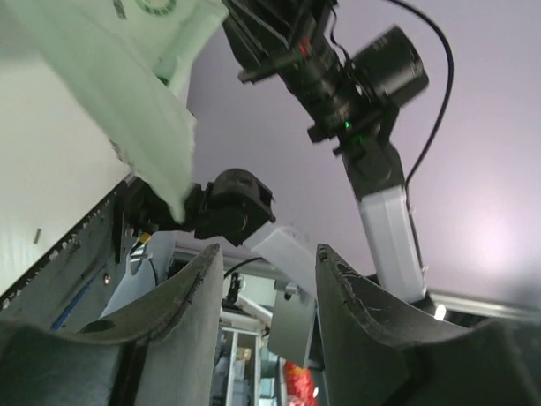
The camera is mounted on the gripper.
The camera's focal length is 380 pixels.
How far is the spot at pixel (45, 291) from me, looking through this camera, in metres? Answer in JSON.
=> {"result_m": 0.253}
What's the camera's distance to the spot at pixel (51, 192), in metres? Answer in JSON.
=> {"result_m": 0.241}
Say which is more distant from the camera: the spot at pixel (259, 229) or the spot at pixel (399, 143). Answer in JSON.
=> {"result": "spot at pixel (399, 143)"}
What is the true 3D distance from the spot at pixel (112, 248) to the spot at pixel (259, 229), in metres? Answer in JSON.
=> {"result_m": 0.164}
Is the camera more than 0.22 m away from the spot at pixel (267, 248)? Answer in JSON.
=> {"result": true}
Range to the spot at pixel (249, 178), in metres? Answer in JSON.
=> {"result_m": 0.471}
What's the depth of the spot at pixel (112, 248) in this frame, in metres? Answer in JSON.
=> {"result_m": 0.375}
